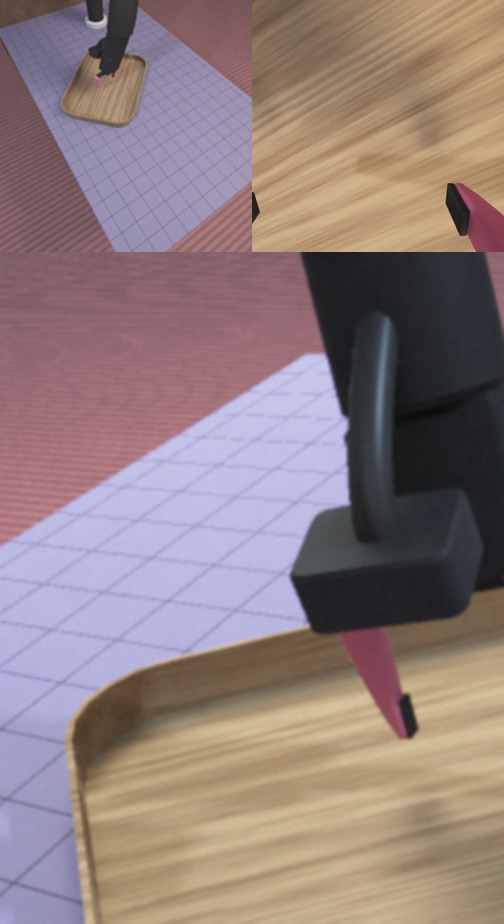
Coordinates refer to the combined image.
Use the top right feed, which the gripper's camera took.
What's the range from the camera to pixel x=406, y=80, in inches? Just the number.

3.6

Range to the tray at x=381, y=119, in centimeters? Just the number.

9.7

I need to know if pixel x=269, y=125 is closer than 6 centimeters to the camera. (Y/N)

N

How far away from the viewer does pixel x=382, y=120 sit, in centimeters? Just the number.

9.7

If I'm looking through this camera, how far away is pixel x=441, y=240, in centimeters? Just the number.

10.2

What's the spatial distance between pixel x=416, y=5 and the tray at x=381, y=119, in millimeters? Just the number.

49

